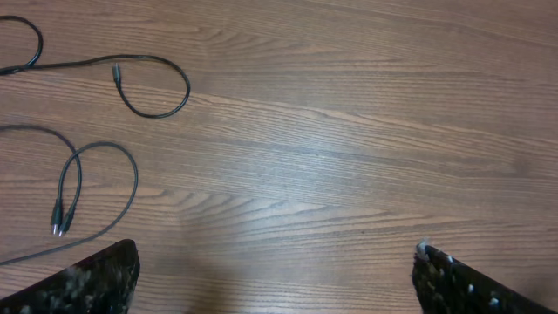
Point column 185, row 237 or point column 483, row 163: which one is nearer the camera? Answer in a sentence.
That's point column 185, row 237.
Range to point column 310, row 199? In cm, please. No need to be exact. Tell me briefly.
46 centimeters or so.
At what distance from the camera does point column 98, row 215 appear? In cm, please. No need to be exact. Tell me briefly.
41 centimeters.
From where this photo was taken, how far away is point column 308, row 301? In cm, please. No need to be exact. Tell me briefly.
Roughly 43 centimeters.
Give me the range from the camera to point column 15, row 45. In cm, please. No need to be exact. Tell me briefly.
Estimated at 44 centimeters.
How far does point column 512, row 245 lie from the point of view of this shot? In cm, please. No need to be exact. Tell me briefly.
Looks like 49 centimeters.
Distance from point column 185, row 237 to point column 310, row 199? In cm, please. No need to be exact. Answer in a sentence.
That's roughly 20 centimeters.
